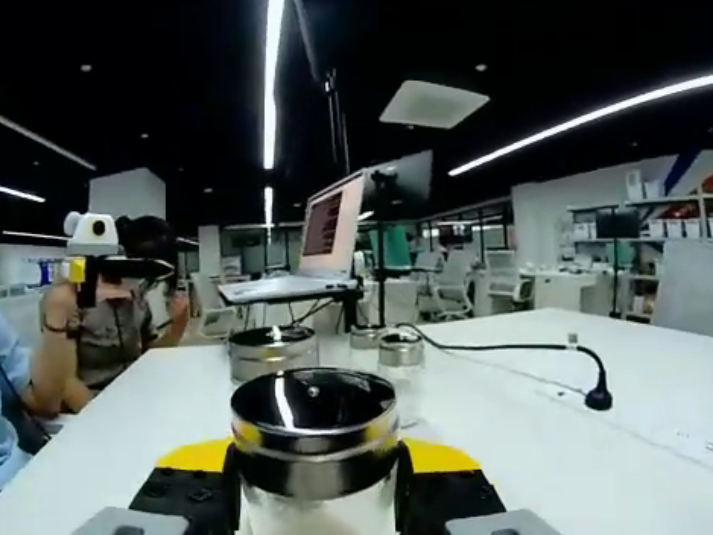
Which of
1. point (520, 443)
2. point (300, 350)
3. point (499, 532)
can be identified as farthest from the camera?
point (520, 443)

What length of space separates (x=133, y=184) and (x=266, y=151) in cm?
190.9

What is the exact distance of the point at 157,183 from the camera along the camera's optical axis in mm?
4005

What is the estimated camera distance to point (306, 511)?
0.232 ft

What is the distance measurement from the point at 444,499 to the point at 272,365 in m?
0.12

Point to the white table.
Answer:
(628, 497)

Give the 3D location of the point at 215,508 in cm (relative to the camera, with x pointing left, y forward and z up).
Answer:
(3.1, 5.3, -5.6)

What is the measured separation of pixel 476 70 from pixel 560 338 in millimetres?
2891

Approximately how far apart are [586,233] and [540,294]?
205.1 cm

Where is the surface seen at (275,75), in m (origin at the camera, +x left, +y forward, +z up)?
(0.607, 2.240, 1.603)

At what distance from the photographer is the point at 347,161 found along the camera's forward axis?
83.2cm

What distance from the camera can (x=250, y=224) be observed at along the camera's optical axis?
504.2 centimetres

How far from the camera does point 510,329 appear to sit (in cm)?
69.9

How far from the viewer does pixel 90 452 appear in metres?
0.18

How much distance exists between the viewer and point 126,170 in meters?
3.43

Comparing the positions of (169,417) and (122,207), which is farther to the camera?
(122,207)

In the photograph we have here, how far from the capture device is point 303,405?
0.295ft

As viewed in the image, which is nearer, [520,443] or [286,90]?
[520,443]
